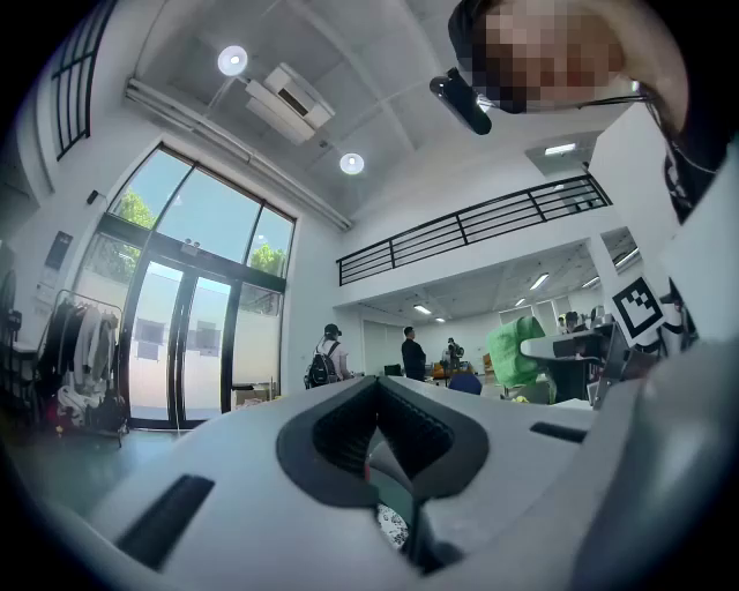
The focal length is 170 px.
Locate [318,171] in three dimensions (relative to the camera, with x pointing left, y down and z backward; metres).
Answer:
(1.333, -2.993, -3.695)

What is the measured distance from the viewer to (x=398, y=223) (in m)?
3.746

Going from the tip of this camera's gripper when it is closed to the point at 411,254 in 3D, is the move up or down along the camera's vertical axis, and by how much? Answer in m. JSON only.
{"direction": "up", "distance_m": 0.808}

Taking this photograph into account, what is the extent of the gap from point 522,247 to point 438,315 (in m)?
3.970

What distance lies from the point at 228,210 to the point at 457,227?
429.0 cm

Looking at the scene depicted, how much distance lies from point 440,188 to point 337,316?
3.734 m

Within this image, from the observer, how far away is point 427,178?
3563 mm

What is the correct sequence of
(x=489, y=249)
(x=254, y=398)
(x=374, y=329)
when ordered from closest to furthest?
(x=254, y=398) < (x=489, y=249) < (x=374, y=329)

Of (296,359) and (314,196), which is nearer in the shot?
(296,359)

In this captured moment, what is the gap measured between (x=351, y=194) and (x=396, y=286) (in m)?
3.218

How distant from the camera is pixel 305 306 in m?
3.349

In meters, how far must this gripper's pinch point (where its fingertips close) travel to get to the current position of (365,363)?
4.840

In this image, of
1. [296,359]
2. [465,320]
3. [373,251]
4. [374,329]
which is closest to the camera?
[296,359]

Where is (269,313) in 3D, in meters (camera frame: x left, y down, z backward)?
(1.898, 0.392, -2.944)

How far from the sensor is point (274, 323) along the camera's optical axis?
296.3 centimetres

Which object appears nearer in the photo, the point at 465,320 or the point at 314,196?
the point at 314,196

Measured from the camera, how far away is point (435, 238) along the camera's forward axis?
3.164 m

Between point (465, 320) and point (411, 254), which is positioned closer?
point (411, 254)

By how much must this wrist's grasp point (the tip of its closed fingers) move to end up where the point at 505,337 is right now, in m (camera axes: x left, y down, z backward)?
(-0.170, 0.007, -0.086)

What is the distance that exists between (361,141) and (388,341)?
586.9cm

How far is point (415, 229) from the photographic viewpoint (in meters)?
3.426

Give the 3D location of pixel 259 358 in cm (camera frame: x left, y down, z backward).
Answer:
(190.7, 112.1, -254.1)

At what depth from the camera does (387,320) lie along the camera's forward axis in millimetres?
5991

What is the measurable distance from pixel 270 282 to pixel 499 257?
3.983 m

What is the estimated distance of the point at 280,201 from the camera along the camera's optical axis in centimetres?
328.5

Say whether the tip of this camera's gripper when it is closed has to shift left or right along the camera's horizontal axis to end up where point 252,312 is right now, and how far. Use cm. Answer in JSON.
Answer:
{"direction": "left", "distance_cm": 208.7}

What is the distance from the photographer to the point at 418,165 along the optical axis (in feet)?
12.271
